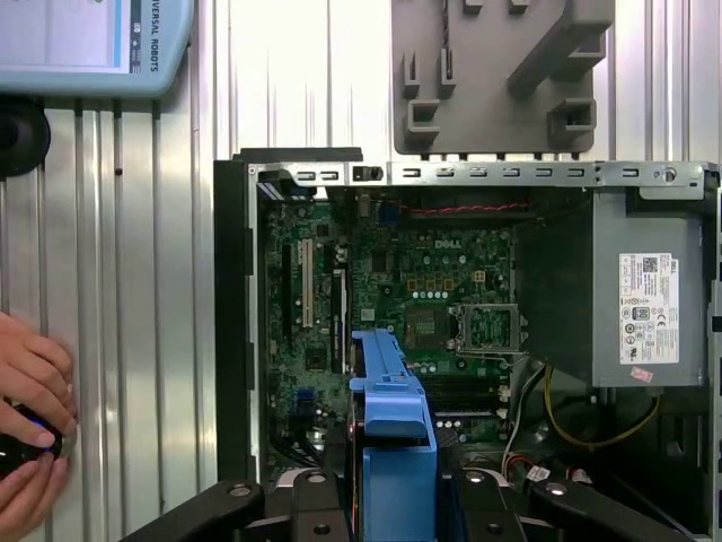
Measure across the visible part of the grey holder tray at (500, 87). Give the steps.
True size ≈ 20.7 cm
Edge pixels: (394, 76), (591, 76)
Size in pixels = 591 − 394 = 197 px
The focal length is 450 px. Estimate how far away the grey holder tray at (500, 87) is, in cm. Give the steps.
Depth = focal length × true size ÷ size in pixels = 450 × 20.7 ÷ 197 = 47.3 cm
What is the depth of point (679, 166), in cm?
29.8
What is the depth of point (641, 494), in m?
0.38
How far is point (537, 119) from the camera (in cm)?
46.1
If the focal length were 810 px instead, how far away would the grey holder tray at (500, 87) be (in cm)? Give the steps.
Depth = focal length × true size ÷ size in pixels = 810 × 20.7 ÷ 197 = 85.1 cm
